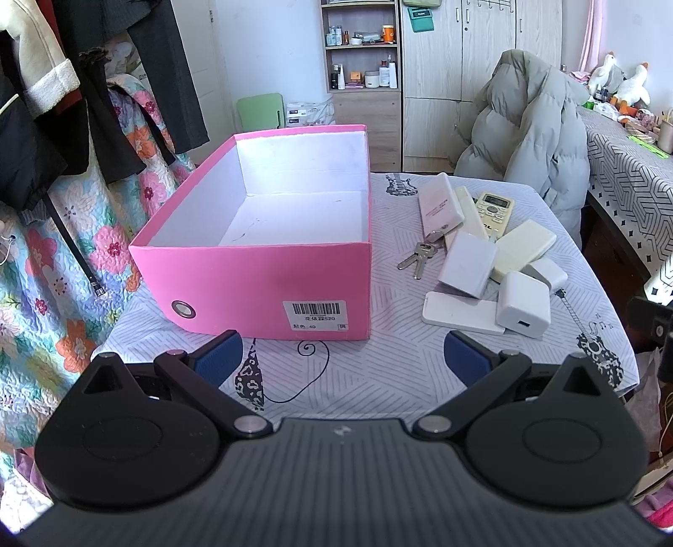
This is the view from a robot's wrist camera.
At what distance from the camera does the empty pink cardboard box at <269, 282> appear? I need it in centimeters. 22.6 cm or so.
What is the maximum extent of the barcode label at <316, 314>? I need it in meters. Maybe 0.049 m.
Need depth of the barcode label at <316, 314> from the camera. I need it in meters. About 0.247 m from the camera.
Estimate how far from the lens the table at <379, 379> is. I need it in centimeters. The depth is 23.8 cm.
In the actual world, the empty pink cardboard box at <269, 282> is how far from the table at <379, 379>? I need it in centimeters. Somewhere around 11.6 cm.
